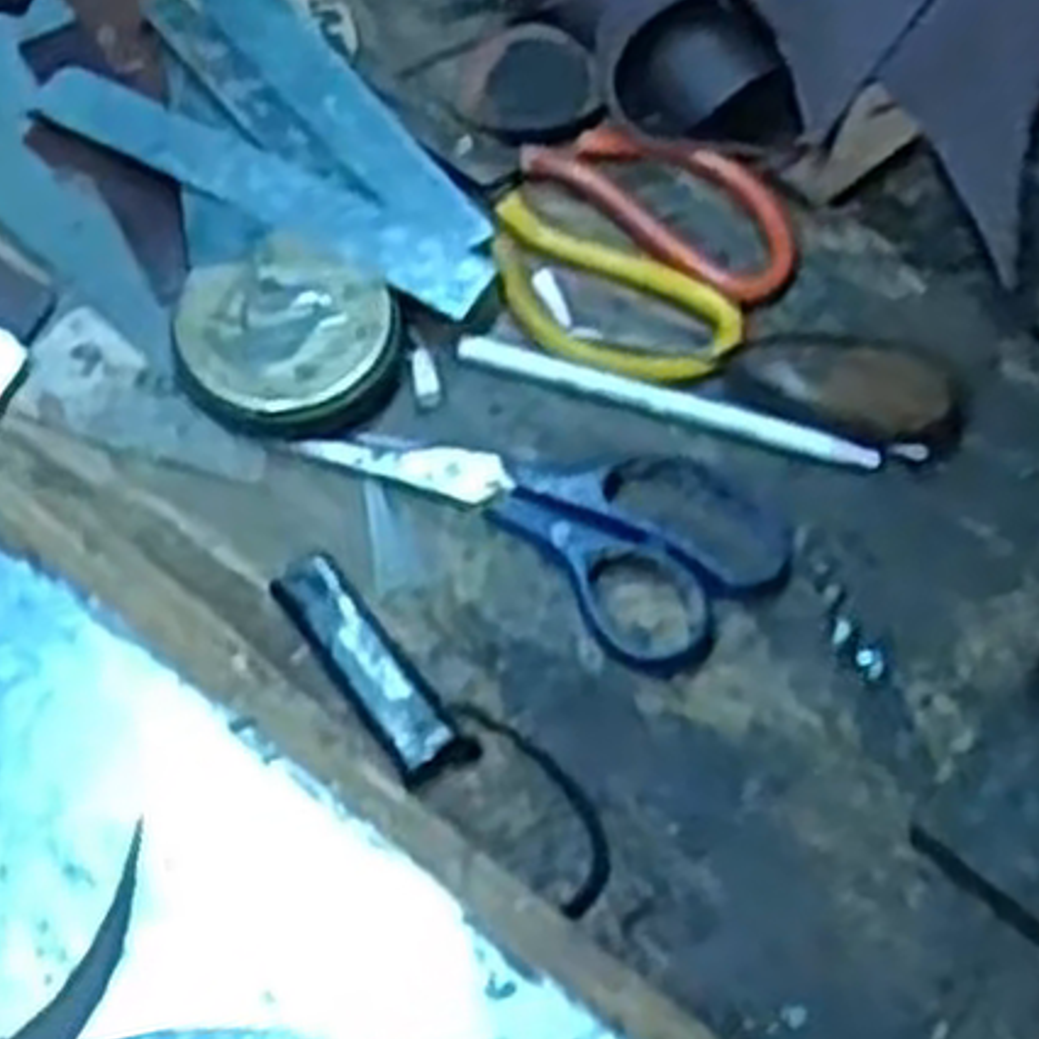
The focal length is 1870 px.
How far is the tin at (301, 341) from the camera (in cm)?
64.7
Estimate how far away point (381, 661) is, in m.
0.60
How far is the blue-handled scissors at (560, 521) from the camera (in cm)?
62.1
